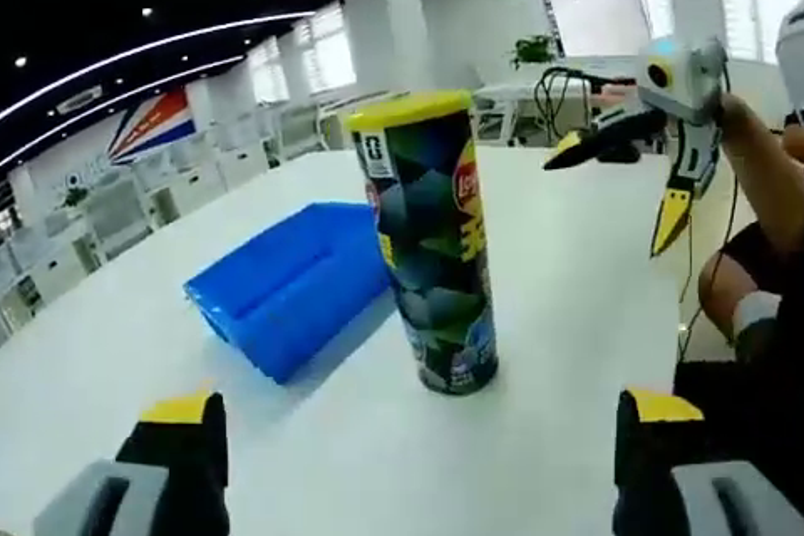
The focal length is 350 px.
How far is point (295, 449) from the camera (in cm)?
22.1
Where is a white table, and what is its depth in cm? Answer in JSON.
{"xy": [345, 489], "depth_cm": 18.8}
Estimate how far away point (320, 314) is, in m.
0.318
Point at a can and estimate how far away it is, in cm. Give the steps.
Pixel: (431, 248)
Endpoints: (381, 249), (486, 238)
Span in the image = sqrt((486 - 381)**2 + (249 - 238)**2) = 106 px
Physical span ~ 6.1 cm
Distance from the camera = focal length * physical span / span in the image = 350 * 6.1 / 106 = 20.1 cm
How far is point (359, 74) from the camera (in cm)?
443.4
